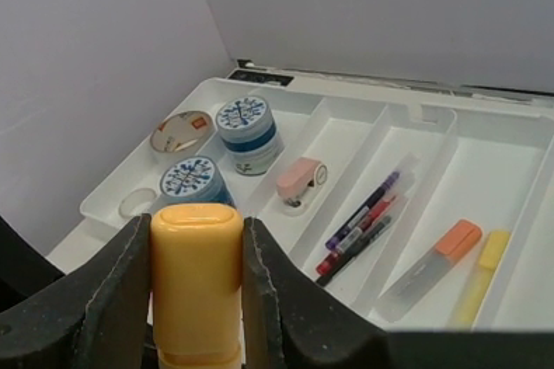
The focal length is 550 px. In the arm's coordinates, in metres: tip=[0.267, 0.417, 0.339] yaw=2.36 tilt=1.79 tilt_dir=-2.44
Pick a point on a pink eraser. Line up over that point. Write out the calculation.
Pink eraser: at (300, 178)
Going straight down, the gripper lands at: (197, 233)
Offset right in the image: about -0.002 m
Offset up in the image: about 0.337 m
Image right, in the arm's axes = (cos(yaw), sin(yaw)) = (cos(2.36), sin(2.36)) = (-0.710, 0.704)
Image up, in the arm's axes = (-sin(yaw), cos(yaw)) = (-0.704, -0.710)
Move = offset right * image right + offset up * image up = -0.002 * (-0.710, 0.704) + 0.337 * (-0.704, -0.710) = (-0.236, -0.241) m
New position = tip + move = (0.267, 0.417) + (-0.236, -0.241) = (0.031, 0.176) m
Distance to move = sqrt((-0.236)^2 + (-0.241)^2) = 0.337 m
Lined up to begin with (within 0.02 m)? 0.337 >= 0.02, so no
